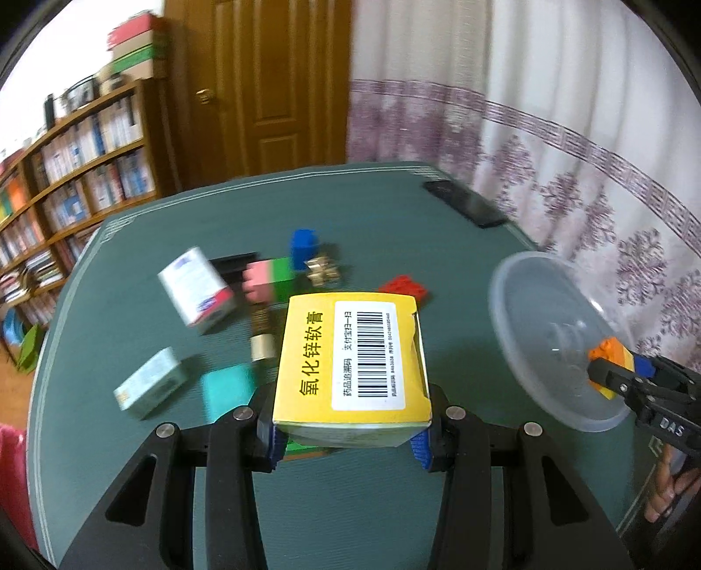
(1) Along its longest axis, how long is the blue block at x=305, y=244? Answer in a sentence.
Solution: The estimated length of the blue block at x=305, y=244 is 1.8 in.
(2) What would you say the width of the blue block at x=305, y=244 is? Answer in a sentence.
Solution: The physical width of the blue block at x=305, y=244 comes out to 1.1 in.
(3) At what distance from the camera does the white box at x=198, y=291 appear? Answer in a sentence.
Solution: Seen from the camera, the white box at x=198, y=291 lies at a depth of 8.8 in.
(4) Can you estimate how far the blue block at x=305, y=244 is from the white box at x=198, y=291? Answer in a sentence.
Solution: The white box at x=198, y=291 and the blue block at x=305, y=244 are 4.7 in apart.
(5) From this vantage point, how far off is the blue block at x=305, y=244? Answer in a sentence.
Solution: The photo places the blue block at x=305, y=244 at a depth of 10.8 in.
